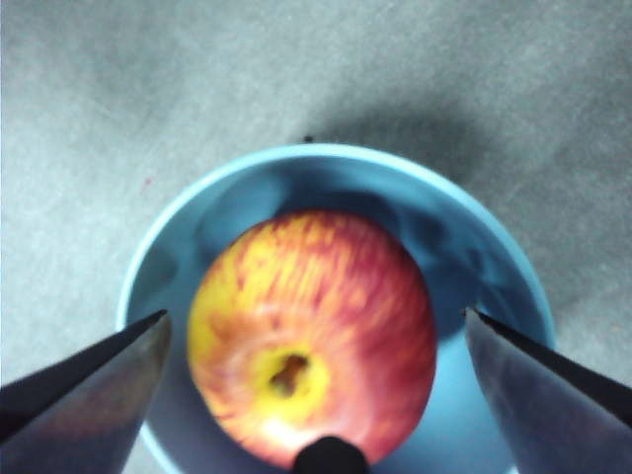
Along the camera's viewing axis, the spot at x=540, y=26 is 14.9 centimetres out.
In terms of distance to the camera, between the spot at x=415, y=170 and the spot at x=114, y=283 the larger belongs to the spot at x=114, y=283.
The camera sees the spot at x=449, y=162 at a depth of 16.1 centimetres.
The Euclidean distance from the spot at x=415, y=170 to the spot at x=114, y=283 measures 14.4 centimetres.
